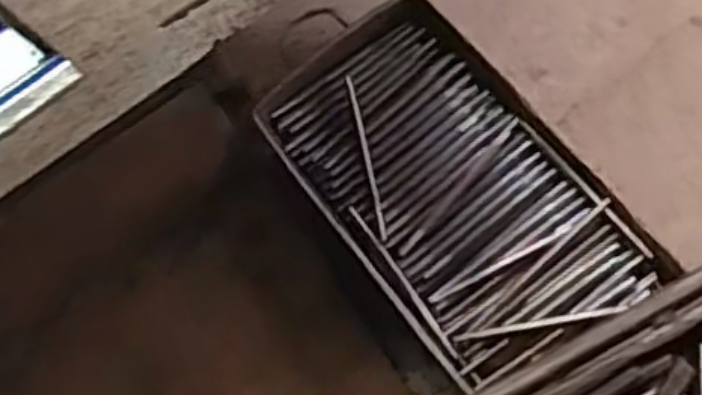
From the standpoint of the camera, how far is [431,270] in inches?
50.15

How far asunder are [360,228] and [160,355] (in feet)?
1.146

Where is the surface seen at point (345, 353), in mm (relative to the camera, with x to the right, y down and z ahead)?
(-8, 224, 1338)

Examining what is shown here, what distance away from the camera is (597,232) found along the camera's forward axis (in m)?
1.238

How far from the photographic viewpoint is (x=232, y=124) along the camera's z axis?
1377 millimetres

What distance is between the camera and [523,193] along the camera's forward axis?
50.59 inches

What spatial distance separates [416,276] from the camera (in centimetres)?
128.2

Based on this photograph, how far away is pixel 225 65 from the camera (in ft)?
4.759

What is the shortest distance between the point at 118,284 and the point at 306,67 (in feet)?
1.400

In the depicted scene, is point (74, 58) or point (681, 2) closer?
point (74, 58)

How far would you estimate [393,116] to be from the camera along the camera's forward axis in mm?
1359

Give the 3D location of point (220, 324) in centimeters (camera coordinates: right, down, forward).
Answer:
(-19.2, 18.7, 136.7)

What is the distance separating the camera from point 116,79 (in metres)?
0.714

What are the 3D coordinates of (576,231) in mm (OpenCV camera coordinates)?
(302, 45, 1243)

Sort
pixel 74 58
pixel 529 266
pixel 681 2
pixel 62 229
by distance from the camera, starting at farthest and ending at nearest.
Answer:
pixel 681 2, pixel 62 229, pixel 529 266, pixel 74 58

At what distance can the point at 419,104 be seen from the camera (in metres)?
1.353

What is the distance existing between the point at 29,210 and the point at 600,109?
2.878ft

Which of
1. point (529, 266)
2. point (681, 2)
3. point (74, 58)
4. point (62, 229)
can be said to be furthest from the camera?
point (681, 2)

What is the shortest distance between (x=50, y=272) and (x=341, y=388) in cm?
46.1

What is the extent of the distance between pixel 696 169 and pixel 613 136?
5.17 inches

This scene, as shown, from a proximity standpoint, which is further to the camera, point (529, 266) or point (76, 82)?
point (529, 266)

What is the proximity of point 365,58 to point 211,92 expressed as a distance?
23.3 centimetres
